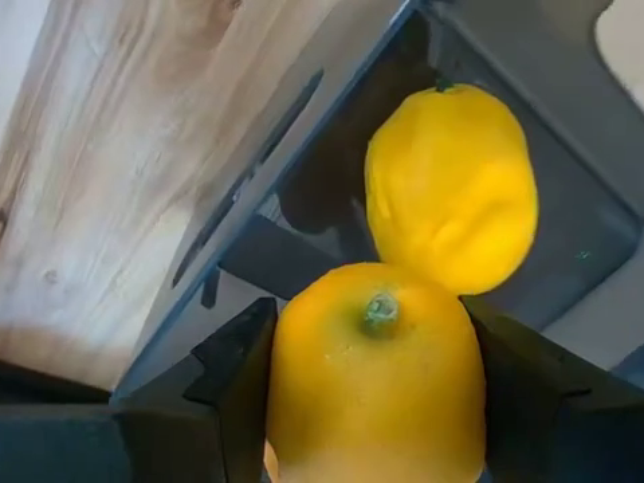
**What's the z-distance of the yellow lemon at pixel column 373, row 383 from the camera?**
7.6 centimeters

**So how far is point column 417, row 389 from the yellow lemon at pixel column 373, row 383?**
0.8 centimeters

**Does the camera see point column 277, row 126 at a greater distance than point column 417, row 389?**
yes

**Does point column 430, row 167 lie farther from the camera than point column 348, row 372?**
yes

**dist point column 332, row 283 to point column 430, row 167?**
4.5 centimeters

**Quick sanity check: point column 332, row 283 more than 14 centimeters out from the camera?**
no

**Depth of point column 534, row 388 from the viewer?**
6.5 centimeters

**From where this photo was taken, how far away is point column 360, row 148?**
15.9 centimeters

